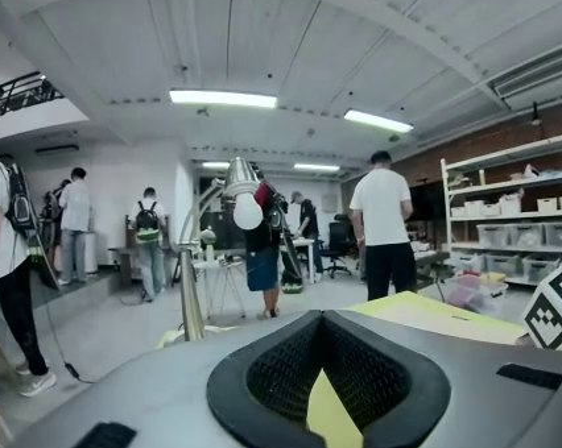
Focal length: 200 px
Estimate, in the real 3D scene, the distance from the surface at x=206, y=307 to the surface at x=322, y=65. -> Straight line: 11.0 ft.
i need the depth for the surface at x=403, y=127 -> It's 8.3 ft away.
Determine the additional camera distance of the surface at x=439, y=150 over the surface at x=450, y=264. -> The gap is 1.9 ft.
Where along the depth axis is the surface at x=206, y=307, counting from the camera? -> Close to 8.4 ft.
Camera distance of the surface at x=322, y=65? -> About 6.2 ft from the camera.
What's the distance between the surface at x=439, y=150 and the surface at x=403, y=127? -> Just about 4.6 ft.
